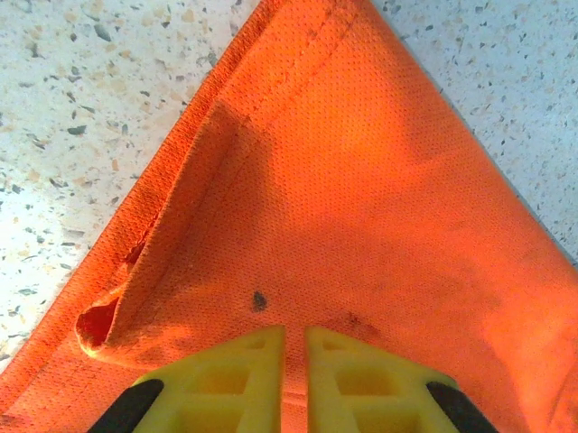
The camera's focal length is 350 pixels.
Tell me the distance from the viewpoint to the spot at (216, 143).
99 millimetres
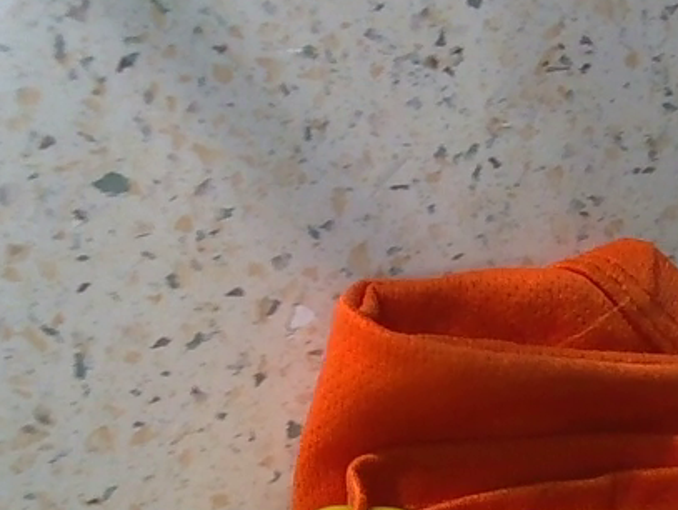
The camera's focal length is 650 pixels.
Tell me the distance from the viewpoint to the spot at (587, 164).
117 millimetres
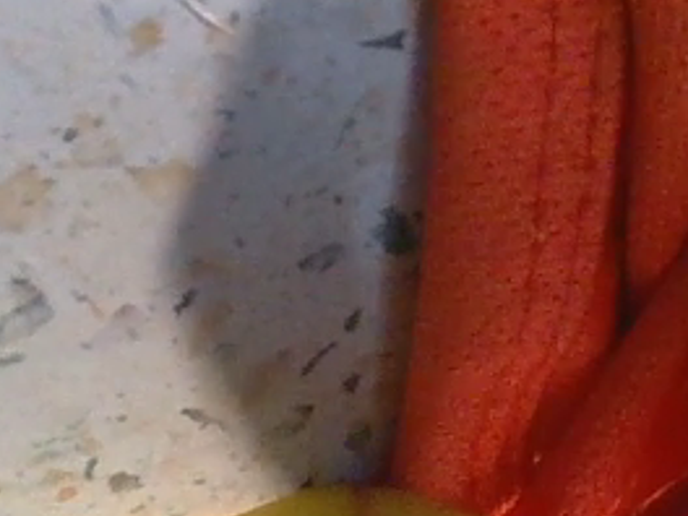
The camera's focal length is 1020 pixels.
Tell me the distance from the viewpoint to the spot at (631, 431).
84 millimetres
